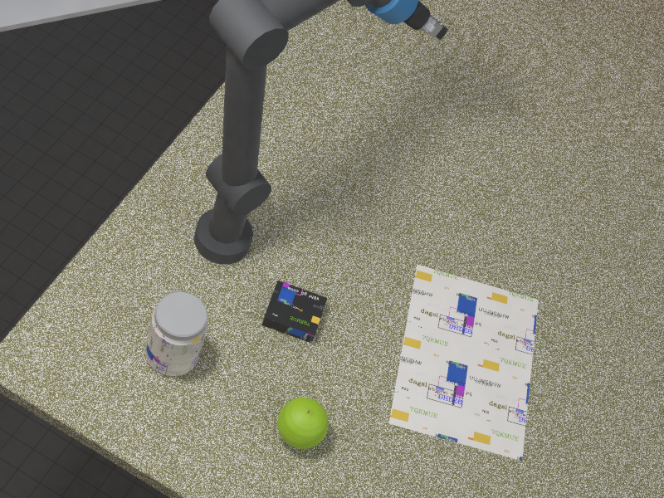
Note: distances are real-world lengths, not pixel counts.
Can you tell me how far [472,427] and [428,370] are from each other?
111 millimetres

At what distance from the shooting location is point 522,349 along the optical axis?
6.409ft

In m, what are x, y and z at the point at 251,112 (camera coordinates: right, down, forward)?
(-0.106, -0.179, 1.608)

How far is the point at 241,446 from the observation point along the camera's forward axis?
175.1cm

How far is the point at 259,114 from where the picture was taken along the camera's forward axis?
1.628 meters

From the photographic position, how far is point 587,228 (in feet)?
6.966

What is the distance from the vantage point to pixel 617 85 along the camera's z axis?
233.9 cm

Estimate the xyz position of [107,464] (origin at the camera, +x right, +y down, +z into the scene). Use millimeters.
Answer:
(-474, 455, 2585)

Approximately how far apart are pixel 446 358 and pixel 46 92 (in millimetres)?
1584

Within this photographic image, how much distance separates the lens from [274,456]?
175.4cm

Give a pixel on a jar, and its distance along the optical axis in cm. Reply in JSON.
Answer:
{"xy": [176, 334], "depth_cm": 169.1}

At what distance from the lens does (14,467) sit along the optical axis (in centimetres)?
253.5

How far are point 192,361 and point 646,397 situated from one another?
733 mm

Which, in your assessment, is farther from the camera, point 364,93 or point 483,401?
point 364,93

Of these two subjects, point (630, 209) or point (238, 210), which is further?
point (630, 209)

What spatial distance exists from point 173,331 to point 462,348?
0.489 metres

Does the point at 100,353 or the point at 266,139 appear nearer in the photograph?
the point at 100,353

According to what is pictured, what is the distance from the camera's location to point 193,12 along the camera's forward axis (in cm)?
335.1
